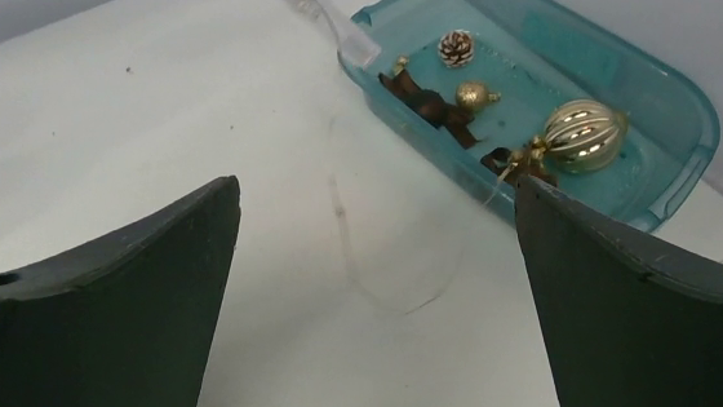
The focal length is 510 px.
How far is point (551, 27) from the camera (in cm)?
59.7
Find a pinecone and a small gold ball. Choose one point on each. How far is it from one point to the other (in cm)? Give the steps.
Pinecone: pixel (457, 43), depth ≈ 60.9 cm
Small gold ball: pixel (474, 97), depth ≈ 56.7 cm
Gap across the image ≈ 6.9 cm
Depth gap = 60.9 − 56.7 = 4.2 cm
Total distance = √(gap across the image² + depth gap²) = √(6.9² + 4.2²) = 8.1 cm
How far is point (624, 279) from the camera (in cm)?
8.2
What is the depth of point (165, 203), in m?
0.510
